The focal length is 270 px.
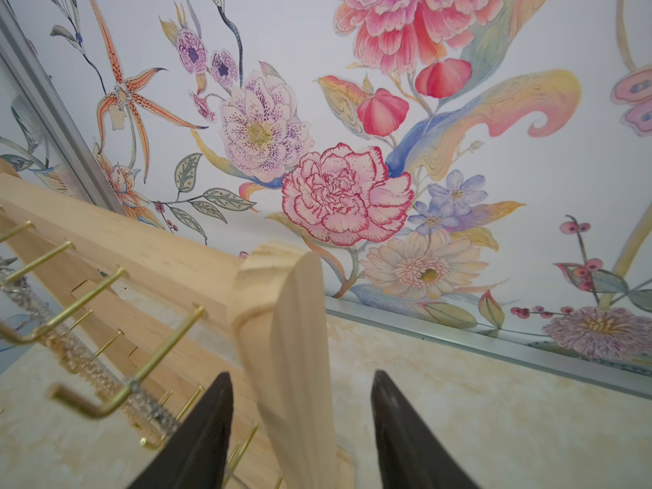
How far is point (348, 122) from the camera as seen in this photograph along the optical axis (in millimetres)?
270

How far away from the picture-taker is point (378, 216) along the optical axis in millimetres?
322

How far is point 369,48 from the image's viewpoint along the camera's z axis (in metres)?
0.229

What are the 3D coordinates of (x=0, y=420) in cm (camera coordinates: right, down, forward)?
(-39.6, 20.0, 30.2)

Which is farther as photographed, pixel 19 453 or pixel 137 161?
pixel 137 161

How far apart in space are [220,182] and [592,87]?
374mm

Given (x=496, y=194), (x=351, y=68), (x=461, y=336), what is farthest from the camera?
(x=461, y=336)

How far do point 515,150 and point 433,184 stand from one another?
0.067 metres

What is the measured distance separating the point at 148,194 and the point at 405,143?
1.377 feet

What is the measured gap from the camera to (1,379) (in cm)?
33.8

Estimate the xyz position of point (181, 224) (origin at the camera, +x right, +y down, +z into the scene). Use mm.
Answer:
(-256, -33, 459)

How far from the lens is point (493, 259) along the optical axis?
0.311 meters

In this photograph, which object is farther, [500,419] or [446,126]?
[500,419]

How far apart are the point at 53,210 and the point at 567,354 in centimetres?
49.6

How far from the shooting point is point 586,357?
35.4 centimetres

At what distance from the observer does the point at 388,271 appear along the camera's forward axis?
1.205ft

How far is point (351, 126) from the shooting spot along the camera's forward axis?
272mm

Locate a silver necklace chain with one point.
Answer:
[149, 404]
